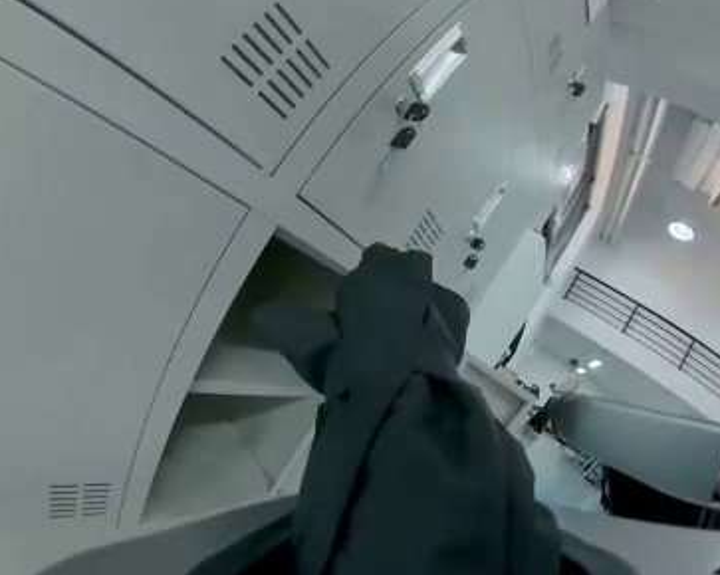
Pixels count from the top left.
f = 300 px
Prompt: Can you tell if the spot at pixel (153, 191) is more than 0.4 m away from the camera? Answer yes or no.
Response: No.

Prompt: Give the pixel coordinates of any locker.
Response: (239, 407)

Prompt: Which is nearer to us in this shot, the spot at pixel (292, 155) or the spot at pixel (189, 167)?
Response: The spot at pixel (189, 167).

